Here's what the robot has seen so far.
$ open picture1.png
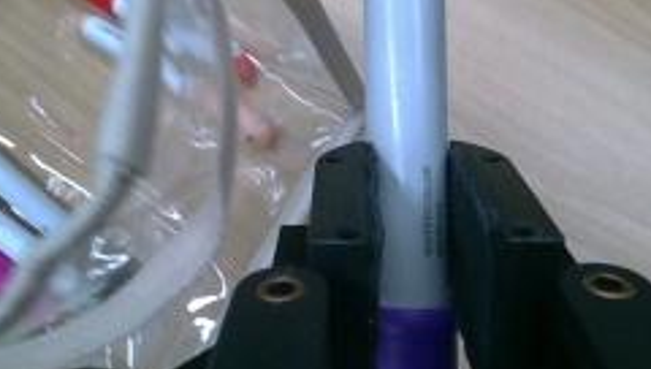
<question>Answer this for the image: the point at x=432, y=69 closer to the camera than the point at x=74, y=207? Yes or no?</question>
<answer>Yes</answer>
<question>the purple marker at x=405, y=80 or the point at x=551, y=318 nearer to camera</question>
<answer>point at x=551, y=318</answer>
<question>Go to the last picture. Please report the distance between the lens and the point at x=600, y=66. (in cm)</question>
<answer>29.0</answer>
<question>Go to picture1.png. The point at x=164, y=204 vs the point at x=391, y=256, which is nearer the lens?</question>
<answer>point at x=391, y=256</answer>
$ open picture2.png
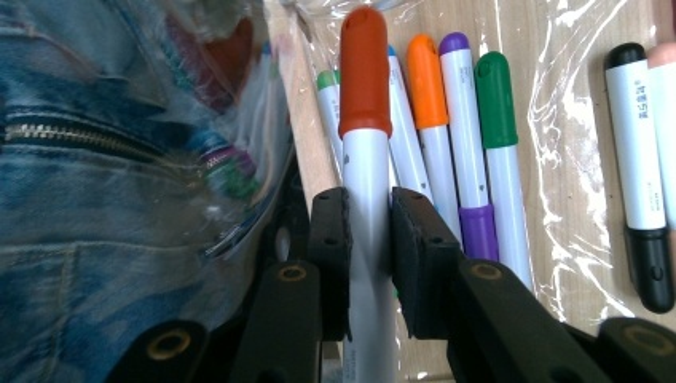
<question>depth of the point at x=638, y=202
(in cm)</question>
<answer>17.0</answer>
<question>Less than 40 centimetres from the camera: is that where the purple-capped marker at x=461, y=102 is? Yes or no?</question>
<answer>Yes</answer>
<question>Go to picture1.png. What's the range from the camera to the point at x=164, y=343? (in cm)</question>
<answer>28.2</answer>
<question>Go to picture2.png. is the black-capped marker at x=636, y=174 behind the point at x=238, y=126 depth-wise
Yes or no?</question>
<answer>No</answer>
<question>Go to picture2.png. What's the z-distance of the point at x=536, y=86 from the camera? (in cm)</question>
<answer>17.9</answer>
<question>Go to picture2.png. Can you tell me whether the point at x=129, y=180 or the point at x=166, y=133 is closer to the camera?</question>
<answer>point at x=129, y=180</answer>
